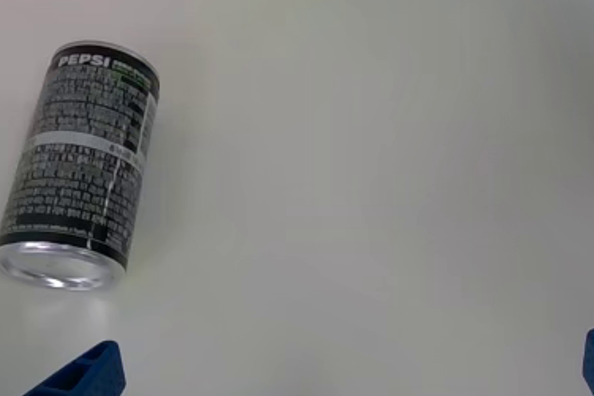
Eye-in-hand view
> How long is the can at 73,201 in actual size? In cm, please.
11.3
